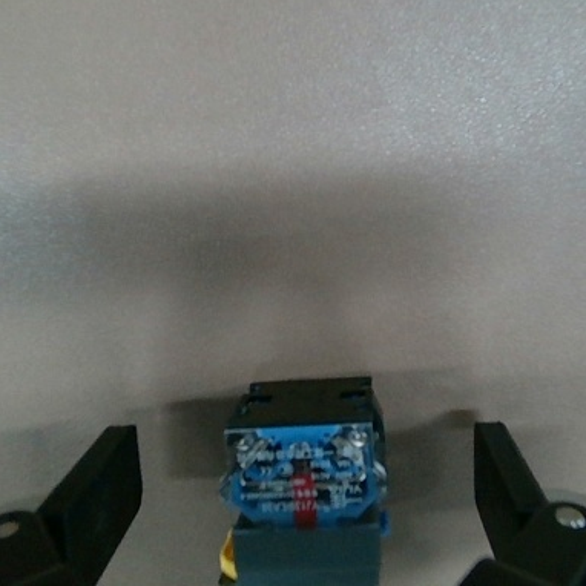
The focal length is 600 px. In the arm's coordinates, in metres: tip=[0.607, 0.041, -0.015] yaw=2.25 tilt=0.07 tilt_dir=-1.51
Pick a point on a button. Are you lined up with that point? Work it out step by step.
Button: pixel (302, 482)
Where the gripper would land: (306, 436)
Gap right in the image: about 0.003 m
Gap up in the image: about 0.009 m (measured in the arm's xy plane; from this camera angle, the point appears below the landing spot)
Image right, in the arm's axes = (cos(yaw), sin(yaw)) = (cos(2.25), sin(2.25)) = (-0.628, 0.778)
Image up, in the arm's axes = (-sin(yaw), cos(yaw)) = (-0.778, -0.628)
Move = gap right * image right + gap up * image up = 0.003 * (-0.628, 0.778) + 0.009 * (-0.778, -0.628) = (-0.009, -0.003) m
New position = tip + move = (0.607, 0.041) + (-0.009, -0.003) = (0.598, 0.038) m
Distance to move = sqrt((-0.009)^2 + (-0.003)^2) = 0.009 m
Lined up (within 0.02 m)? 0.009 < 0.02, so yes
